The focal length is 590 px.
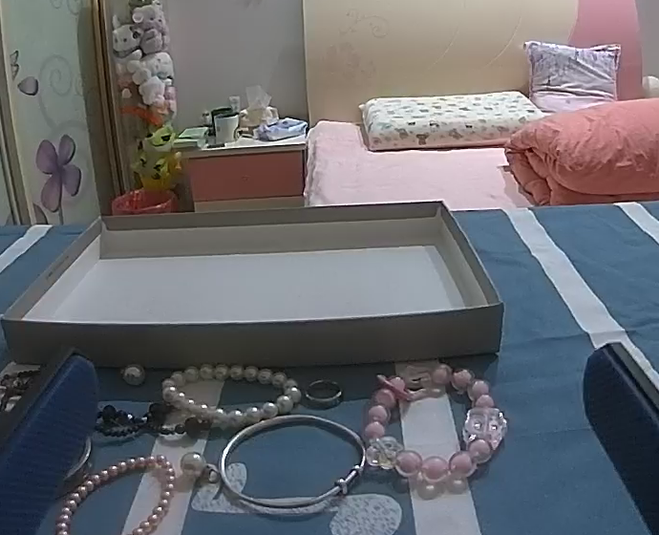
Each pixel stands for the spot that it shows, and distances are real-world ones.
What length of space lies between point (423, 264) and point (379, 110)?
1.750 m

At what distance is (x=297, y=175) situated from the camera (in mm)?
2148

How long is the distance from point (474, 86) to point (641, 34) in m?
0.879

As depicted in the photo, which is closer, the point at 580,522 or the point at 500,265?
the point at 580,522

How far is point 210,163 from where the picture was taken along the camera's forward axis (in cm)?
215.1

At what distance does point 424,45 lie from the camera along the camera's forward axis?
87.48 inches

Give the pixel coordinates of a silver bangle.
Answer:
(291,468)

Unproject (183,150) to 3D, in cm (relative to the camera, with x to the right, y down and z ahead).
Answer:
(-56.2, -44.1, 217.9)

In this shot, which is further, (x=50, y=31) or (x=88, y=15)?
(x=88, y=15)

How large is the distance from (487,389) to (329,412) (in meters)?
0.088

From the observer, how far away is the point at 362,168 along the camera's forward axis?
179.9 cm

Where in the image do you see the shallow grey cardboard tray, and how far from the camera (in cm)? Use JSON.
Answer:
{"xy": [249, 331], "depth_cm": 34.3}

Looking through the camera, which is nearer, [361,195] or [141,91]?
[361,195]

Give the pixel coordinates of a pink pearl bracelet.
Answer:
[113, 507]

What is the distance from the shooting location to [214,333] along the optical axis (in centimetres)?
34.3

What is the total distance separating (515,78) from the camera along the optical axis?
2.258 m

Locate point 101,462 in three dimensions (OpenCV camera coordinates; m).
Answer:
(-0.118, 0.105, 0.279)

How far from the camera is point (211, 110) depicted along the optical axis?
232.7 cm

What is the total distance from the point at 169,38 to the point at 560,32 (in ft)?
5.432

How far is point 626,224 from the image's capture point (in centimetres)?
53.3
